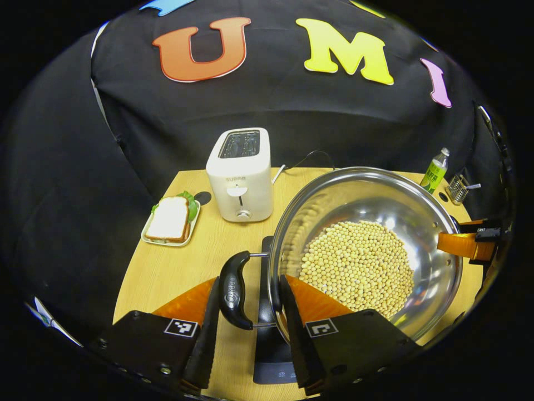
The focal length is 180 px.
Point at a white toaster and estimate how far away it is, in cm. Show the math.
Pixel: (239, 159)
Edge pixels: (208, 177), (269, 173)
Size in the image = sqrt((269 - 208)^2 + (177 - 173)^2) = 61 px
Real size: about 10.6 cm
Distance = focal length * real size / size in the image = 180 * 10.6 / 61 = 31.3 cm
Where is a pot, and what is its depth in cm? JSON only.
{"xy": [355, 194], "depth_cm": 22.2}
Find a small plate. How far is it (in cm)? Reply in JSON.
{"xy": [167, 244], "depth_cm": 33.7}
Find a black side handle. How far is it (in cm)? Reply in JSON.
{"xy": [232, 284], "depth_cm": 12.5}
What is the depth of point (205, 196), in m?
0.463
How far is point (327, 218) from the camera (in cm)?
23.1
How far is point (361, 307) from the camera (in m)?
0.151
